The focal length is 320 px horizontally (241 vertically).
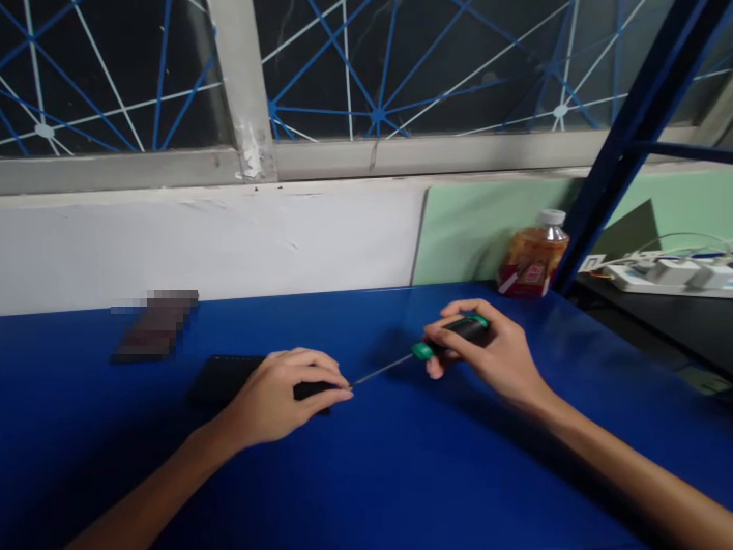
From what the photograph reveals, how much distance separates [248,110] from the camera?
0.38 m

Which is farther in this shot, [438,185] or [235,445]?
[438,185]

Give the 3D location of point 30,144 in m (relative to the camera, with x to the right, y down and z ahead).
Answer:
(-0.478, -0.242, 0.358)

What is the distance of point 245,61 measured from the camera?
33.6 cm

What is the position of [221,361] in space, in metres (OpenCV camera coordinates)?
(-0.178, 0.138, 0.384)

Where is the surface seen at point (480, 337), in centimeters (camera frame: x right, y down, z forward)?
(10.4, 7.4, 33.5)

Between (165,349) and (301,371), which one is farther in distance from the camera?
(165,349)

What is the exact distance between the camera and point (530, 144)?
0.57 meters

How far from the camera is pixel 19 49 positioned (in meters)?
0.28

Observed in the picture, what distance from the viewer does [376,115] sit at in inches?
18.36

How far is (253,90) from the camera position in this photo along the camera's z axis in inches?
14.19

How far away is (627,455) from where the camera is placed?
0.944ft

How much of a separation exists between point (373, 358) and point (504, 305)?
25.7cm

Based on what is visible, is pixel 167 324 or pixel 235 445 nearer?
pixel 235 445

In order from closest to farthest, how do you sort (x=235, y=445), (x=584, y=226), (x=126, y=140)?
(x=235, y=445) → (x=126, y=140) → (x=584, y=226)

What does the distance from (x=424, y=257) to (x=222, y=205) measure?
0.34 m

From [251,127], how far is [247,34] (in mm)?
132

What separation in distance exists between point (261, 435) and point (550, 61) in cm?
71.8

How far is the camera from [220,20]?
302 millimetres

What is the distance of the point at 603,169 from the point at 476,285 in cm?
28.6

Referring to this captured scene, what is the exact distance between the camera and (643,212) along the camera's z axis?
3.202ft

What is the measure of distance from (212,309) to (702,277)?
77.0 centimetres

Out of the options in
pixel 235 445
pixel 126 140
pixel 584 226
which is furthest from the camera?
pixel 584 226
